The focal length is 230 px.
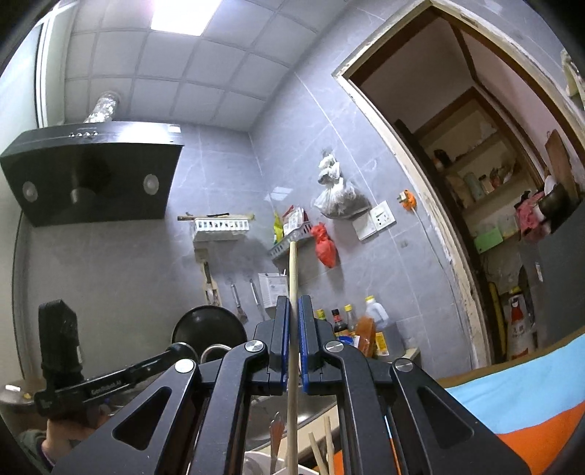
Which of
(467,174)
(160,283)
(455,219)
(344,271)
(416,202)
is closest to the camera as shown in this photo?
(416,202)

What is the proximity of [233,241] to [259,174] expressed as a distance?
1.764ft

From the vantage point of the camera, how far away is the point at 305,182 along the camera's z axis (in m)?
1.09

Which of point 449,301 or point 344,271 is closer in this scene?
point 449,301

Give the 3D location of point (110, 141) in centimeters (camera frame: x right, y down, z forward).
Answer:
(-51.1, -29.1, 43.4)

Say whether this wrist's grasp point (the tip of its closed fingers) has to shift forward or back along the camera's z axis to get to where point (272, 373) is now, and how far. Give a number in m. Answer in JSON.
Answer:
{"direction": "back", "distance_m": 0.058}

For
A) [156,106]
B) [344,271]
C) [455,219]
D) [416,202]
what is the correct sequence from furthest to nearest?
[455,219] → [156,106] → [344,271] → [416,202]

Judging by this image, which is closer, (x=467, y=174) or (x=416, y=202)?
(x=416, y=202)

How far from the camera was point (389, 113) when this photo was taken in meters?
1.69

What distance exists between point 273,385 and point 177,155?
0.72 metres

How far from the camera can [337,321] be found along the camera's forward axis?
90.2 cm

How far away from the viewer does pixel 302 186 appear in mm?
1109

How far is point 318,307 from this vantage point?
105.8cm

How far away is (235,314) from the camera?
919 millimetres

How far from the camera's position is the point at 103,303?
616 mm

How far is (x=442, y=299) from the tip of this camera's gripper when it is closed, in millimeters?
709

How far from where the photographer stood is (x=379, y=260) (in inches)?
31.46

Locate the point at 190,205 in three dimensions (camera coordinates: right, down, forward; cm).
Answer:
(-49.3, -19.1, 101.9)

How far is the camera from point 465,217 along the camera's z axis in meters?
1.49

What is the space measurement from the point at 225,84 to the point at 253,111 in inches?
12.21

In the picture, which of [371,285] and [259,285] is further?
[259,285]

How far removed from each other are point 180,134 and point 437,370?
1220mm

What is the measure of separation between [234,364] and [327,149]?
1.03 m

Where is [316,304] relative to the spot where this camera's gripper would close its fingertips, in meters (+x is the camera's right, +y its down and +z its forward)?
(0.126, 0.261, 0.944)

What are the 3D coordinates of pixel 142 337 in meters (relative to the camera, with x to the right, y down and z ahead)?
(-0.555, 0.352, 0.655)

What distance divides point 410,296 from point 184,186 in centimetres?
113.2

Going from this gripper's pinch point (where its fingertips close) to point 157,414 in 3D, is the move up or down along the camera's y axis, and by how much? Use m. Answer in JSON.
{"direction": "down", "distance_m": 0.018}
